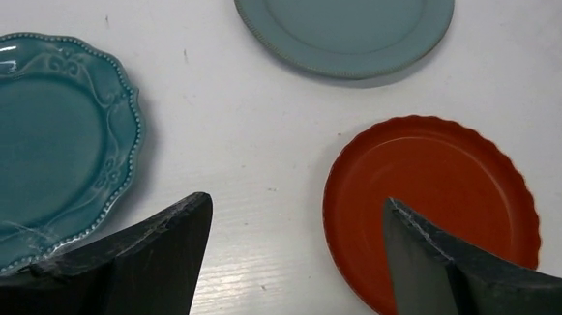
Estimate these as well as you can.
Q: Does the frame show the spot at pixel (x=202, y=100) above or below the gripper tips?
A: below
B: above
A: B
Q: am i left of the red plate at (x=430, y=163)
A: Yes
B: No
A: A
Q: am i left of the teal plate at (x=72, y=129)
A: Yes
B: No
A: B
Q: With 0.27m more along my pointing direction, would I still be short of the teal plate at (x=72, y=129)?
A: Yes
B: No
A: B
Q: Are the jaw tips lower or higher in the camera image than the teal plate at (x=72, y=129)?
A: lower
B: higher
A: A
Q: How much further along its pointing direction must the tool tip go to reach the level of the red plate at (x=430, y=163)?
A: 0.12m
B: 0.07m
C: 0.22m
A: A
